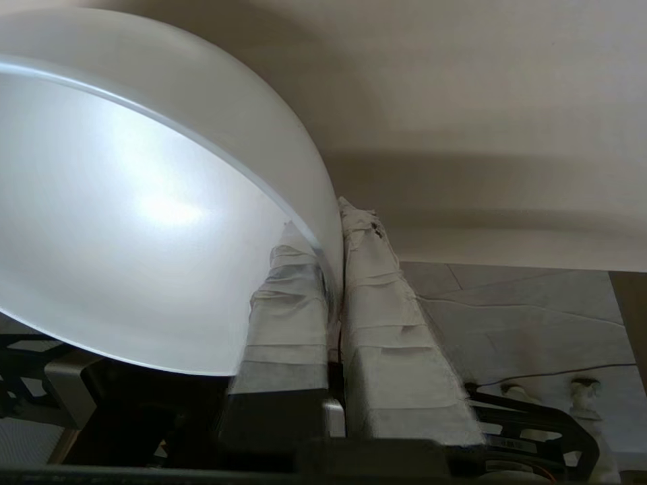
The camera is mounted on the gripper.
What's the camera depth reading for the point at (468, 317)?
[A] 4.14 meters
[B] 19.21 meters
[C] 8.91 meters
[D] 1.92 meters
D
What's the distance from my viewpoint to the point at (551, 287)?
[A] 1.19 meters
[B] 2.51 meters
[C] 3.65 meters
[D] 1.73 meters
D
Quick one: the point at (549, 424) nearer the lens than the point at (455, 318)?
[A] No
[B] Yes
B
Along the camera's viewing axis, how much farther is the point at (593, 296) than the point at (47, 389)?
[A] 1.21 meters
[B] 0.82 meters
A
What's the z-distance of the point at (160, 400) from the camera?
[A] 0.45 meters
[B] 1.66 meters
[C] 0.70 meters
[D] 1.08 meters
A
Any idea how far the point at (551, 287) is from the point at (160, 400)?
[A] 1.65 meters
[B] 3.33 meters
A
